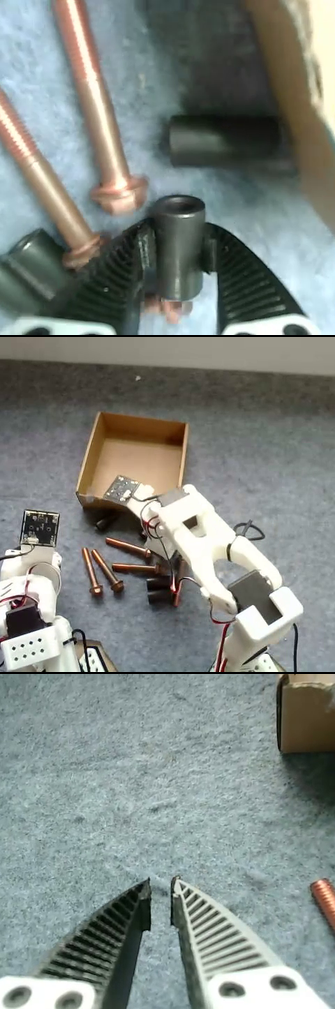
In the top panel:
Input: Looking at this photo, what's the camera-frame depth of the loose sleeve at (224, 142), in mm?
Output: 101
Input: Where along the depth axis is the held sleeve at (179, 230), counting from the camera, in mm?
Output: 105
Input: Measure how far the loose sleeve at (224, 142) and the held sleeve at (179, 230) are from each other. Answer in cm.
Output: 3.3
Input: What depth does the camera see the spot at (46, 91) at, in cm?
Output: 11.0
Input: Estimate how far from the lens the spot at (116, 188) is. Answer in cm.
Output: 11.3
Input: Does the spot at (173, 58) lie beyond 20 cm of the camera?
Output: No.
